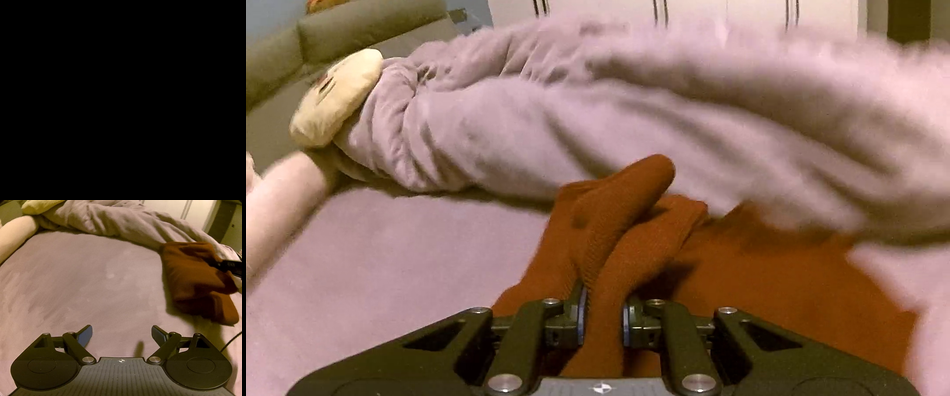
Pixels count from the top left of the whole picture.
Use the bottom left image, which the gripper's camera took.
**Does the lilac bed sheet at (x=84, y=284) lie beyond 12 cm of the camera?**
yes

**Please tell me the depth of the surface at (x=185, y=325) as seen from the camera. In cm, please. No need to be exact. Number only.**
21

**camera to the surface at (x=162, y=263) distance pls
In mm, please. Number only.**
352

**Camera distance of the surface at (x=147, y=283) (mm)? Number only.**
272

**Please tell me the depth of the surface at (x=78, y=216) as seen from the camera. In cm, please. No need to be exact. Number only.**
35

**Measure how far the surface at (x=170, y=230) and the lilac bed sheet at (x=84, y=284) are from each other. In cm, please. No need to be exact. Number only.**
40

